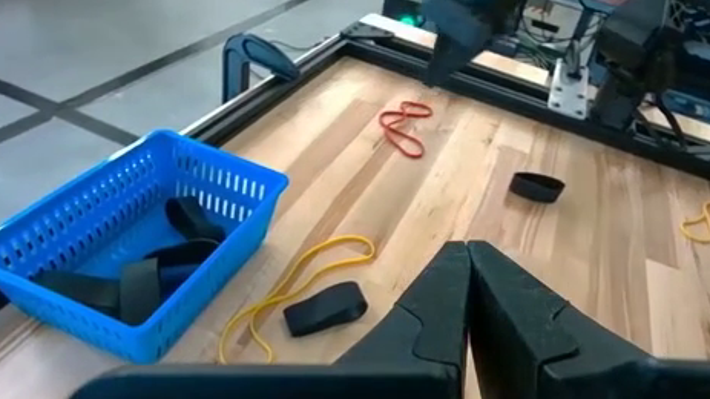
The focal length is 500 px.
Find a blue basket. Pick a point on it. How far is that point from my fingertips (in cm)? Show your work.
Where the fingertips would meet: pixel (470, 266), depth ≈ 11.0 cm
Blue basket: pixel (95, 226), depth ≈ 33.0 cm
Forward = object depth − fingertip depth = 33.0 − 11.0 = 22.0 cm
Right of the fingertips ≈ -23.0 cm
Down from the fingertips ≈ 1.2 cm
Straight-line distance = √(forward² + right² + down²) = √(22.0² + (-23.0)² + 1.2²) = 31.9 cm
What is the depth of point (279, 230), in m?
0.397
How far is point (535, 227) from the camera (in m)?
0.469
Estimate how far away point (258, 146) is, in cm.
47.8
